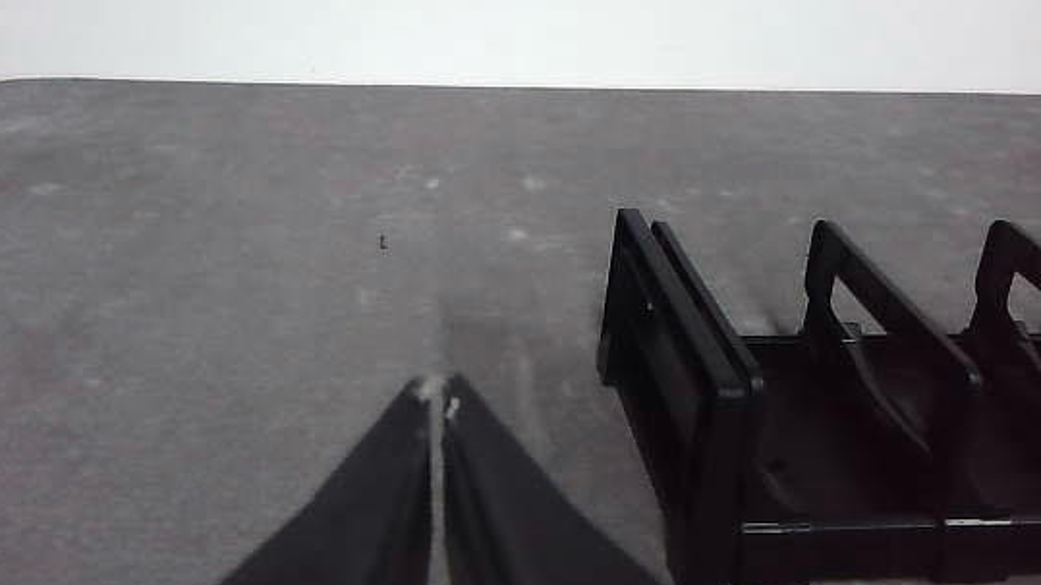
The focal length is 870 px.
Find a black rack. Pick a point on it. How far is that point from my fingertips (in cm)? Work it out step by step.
Where the fingertips would meet: at (444, 406), depth ≈ 12.3 cm
Black rack: at (833, 450), depth ≈ 33.1 cm
Ahead = object depth - fingertip depth = 33.1 - 12.3 = 20.8 cm
Right of the fingertips ≈ 14.7 cm
Down from the fingertips ≈ 6.6 cm
Total distance = √(ahead² + right² + down²) = √(20.8² + 14.7² + 6.6²) = 26.3 cm
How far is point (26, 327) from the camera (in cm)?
40.1
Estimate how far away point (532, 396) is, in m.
0.36
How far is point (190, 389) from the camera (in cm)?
36.4
